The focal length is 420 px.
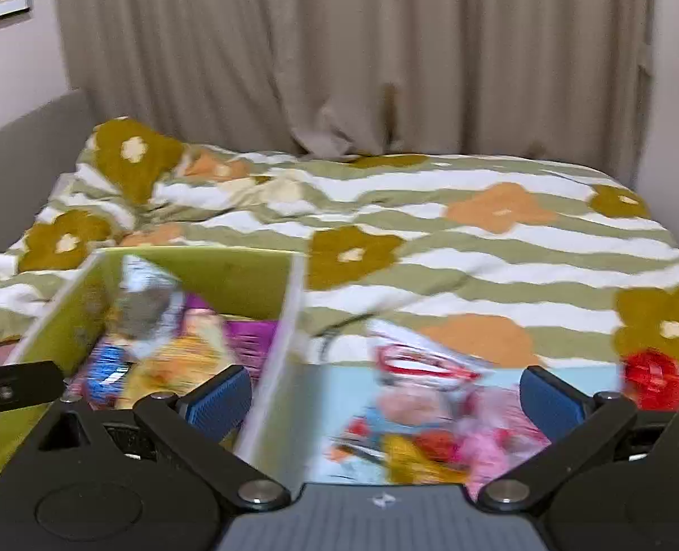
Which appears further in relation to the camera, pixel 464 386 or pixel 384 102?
pixel 384 102

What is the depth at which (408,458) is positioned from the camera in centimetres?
28.0

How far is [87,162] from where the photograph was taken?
110.5 centimetres

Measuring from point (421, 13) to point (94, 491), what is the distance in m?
1.354

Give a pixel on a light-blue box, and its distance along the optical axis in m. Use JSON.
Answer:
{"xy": [342, 392], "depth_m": 0.407}

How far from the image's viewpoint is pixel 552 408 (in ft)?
0.317

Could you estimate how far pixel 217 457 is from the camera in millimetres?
68

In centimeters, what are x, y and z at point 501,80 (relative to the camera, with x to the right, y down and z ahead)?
(52.0, -64.5, 119.8)

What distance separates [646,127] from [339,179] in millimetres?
1052

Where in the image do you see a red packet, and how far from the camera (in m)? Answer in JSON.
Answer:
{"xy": [658, 380], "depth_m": 0.276}

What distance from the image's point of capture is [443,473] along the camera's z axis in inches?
10.72

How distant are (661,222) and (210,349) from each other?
53.42 inches

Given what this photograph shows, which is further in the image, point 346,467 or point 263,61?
point 263,61

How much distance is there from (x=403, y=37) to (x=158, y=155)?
0.808m

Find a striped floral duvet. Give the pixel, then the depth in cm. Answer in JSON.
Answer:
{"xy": [489, 262], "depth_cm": 82.7}

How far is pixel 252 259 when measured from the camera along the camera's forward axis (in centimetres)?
41.0

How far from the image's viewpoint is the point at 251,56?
125.3cm

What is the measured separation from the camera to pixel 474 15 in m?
1.105

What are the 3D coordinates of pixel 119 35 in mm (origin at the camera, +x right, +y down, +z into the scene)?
(-845, -882, 1217)

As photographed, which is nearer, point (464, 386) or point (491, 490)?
point (491, 490)

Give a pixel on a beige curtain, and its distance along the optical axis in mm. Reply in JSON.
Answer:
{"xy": [376, 37], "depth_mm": 1128}
